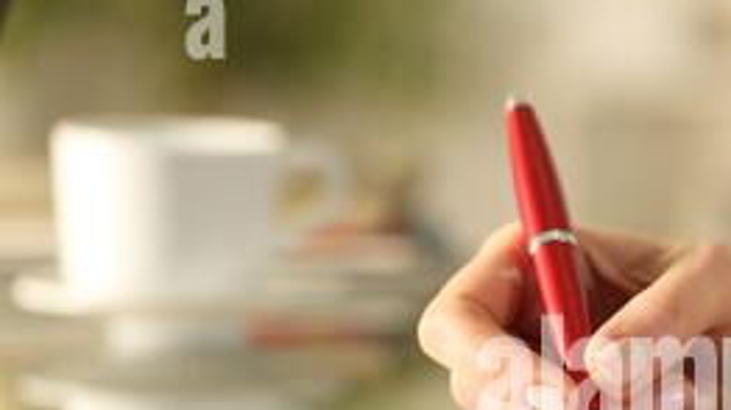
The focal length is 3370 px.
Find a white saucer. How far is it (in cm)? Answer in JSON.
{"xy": [163, 308], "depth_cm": 135.8}
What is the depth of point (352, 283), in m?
1.51
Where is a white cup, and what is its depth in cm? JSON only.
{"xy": [177, 205], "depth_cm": 136.7}
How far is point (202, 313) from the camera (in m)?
1.37
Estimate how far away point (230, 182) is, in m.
1.38
